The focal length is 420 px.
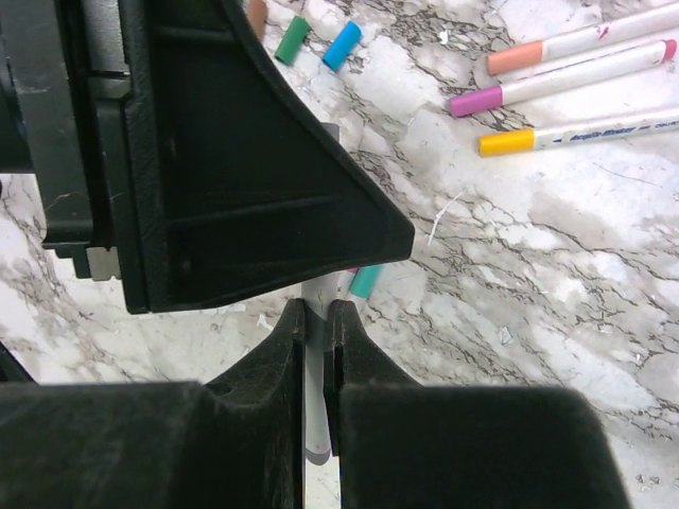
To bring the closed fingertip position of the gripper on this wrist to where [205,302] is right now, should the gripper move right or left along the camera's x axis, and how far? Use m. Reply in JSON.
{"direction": "left", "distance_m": 0.028}

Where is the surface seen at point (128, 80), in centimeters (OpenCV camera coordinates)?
(-4.2, -3.5, 8.2)

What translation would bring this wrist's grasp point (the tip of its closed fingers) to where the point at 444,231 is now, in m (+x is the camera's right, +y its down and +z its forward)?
(0.071, -0.034, 0.115)

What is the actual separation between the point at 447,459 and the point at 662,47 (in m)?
0.288

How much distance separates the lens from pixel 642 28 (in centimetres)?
23.3

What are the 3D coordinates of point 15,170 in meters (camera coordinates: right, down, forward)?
(-0.084, -0.022, 0.107)

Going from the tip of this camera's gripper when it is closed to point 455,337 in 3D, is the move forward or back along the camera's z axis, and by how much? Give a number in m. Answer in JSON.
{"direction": "forward", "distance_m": 0.112}

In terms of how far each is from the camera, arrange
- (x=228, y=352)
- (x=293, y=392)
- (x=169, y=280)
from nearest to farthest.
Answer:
(x=293, y=392), (x=169, y=280), (x=228, y=352)

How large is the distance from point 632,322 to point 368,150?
18.9 cm

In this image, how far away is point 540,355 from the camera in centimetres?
24.9

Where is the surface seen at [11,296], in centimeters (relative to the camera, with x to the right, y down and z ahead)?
(-27.9, 3.4, 34.9)

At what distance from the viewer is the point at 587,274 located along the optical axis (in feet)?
0.799

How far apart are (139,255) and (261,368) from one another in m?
0.039

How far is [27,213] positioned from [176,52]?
34.4 centimetres

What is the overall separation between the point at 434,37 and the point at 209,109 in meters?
0.220

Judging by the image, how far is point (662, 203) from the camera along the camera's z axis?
0.234 meters

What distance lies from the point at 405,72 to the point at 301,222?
19.4 cm

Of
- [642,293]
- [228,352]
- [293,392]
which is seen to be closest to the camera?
[293,392]

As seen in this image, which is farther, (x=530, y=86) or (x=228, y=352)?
(x=228, y=352)

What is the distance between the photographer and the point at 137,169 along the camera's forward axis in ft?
0.284

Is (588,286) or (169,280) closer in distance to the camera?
(169,280)

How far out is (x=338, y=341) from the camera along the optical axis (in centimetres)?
10.1

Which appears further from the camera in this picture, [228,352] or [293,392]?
[228,352]

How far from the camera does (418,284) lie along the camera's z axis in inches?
10.53

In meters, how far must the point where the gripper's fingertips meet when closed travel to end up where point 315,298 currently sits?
0.011

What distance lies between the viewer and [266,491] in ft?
0.193

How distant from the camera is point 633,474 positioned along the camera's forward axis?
0.236 meters
